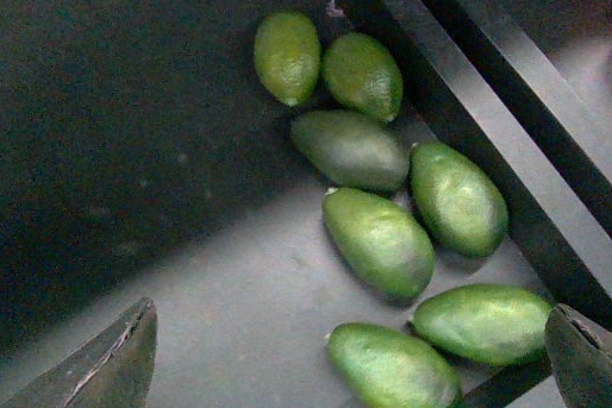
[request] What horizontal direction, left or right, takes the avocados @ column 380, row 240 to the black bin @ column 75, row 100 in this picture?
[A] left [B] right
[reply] [A] left
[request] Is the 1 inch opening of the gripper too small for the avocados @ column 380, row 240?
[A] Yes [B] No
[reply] [A] Yes
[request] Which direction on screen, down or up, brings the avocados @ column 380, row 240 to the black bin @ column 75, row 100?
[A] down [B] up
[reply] [B] up
